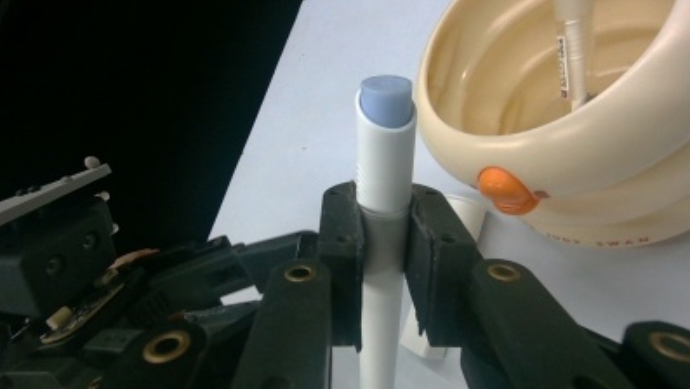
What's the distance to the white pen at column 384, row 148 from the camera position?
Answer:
About 86 mm
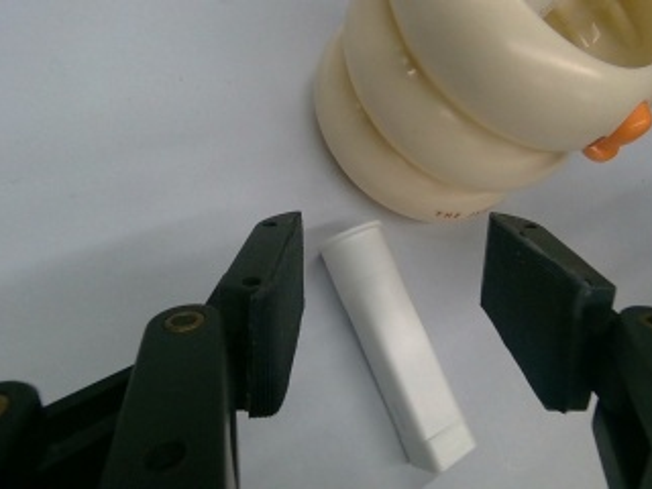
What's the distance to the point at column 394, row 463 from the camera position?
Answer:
About 159 mm
